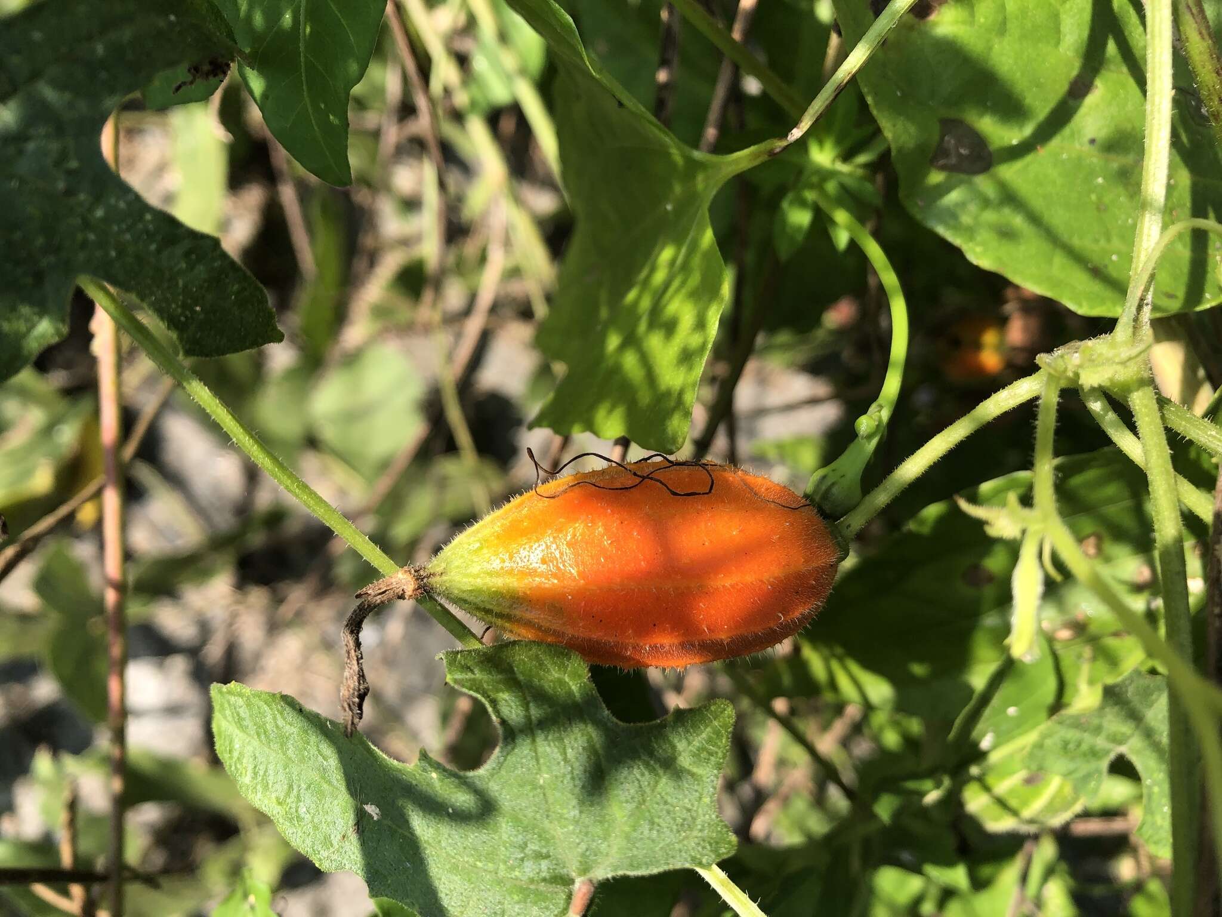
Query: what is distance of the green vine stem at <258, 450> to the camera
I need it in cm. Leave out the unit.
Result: 20.4
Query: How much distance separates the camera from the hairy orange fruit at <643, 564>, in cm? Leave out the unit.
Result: 18.8
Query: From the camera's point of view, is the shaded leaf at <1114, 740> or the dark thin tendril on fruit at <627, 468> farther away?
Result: shaded leaf
